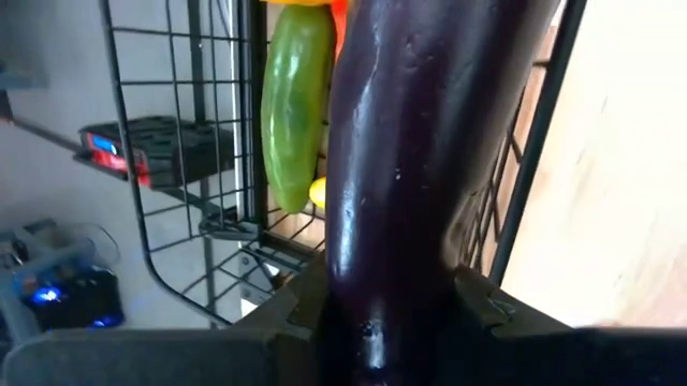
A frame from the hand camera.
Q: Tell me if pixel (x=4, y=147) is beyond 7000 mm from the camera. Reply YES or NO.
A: NO.
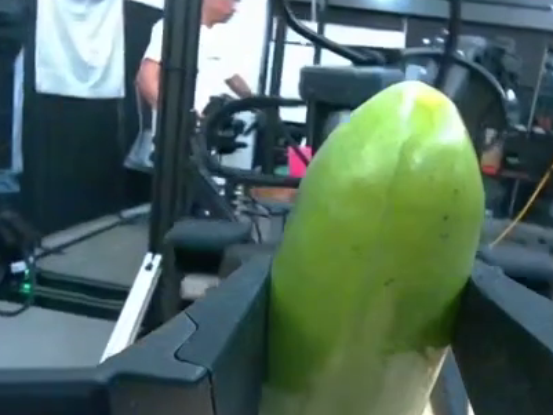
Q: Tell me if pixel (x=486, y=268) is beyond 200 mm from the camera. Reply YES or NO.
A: NO.
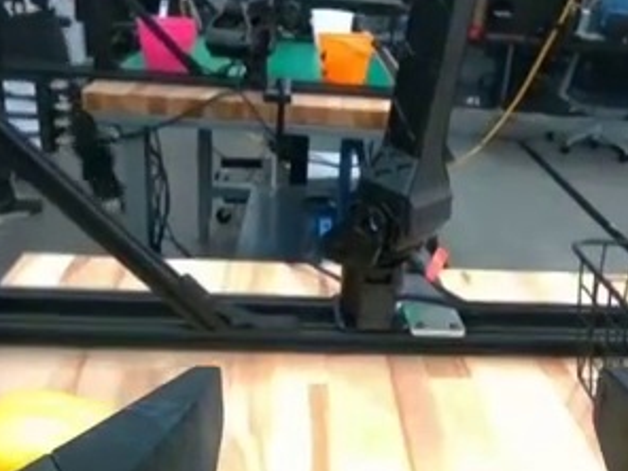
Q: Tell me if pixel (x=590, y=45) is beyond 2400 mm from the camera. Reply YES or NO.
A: YES.
